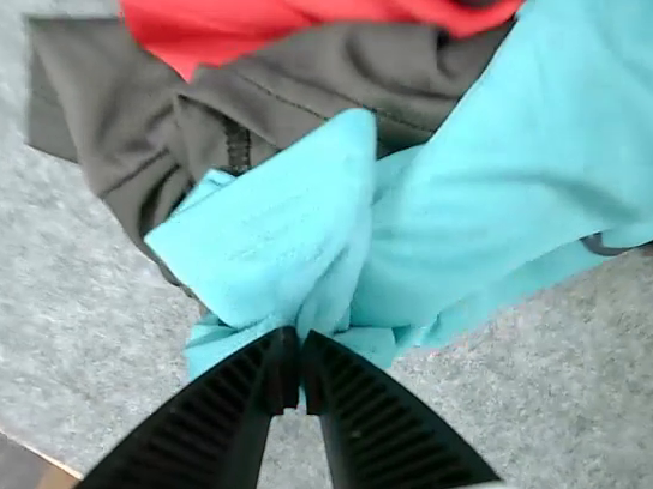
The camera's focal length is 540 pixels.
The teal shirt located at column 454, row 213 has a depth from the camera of 5.4 inches.
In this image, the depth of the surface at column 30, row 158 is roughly 7.5 inches.
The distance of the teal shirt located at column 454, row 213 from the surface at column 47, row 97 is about 4.4 inches.
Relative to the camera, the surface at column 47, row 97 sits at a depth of 5.7 inches.
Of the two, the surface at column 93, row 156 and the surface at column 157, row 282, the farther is the surface at column 157, row 282.
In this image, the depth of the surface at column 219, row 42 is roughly 5.4 inches.
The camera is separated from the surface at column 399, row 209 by 5.5 inches.
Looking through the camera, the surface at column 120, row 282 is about 8.4 inches away.
